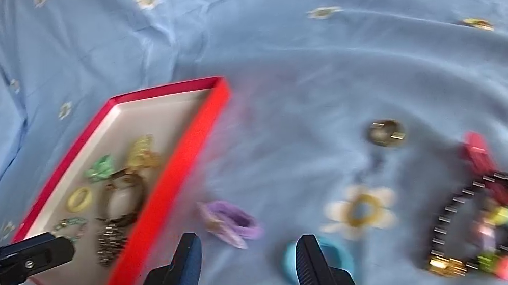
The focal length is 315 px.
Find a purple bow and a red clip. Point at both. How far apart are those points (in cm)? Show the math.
Purple bow: pixel (231, 223), depth ≈ 21.4 cm
Red clip: pixel (475, 149), depth ≈ 15.8 cm
Difference in the image plane ≈ 16.2 cm
Depth difference = 21.4 - 15.8 = 5.6 cm
Total distance = √(difference in the image plane² + depth difference²) = √(16.2² + 5.6²) = 17.1 cm
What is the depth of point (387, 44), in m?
0.28
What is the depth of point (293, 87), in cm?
30.9
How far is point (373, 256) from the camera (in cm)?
16.2
